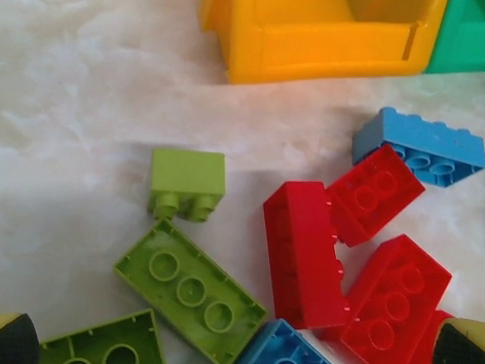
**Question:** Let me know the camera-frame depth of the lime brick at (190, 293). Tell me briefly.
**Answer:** Roughly 17.6 centimeters from the viewpoint.

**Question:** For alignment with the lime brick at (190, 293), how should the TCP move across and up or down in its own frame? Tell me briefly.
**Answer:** It's 1.9 centimeters left and 4.6 centimeters down.

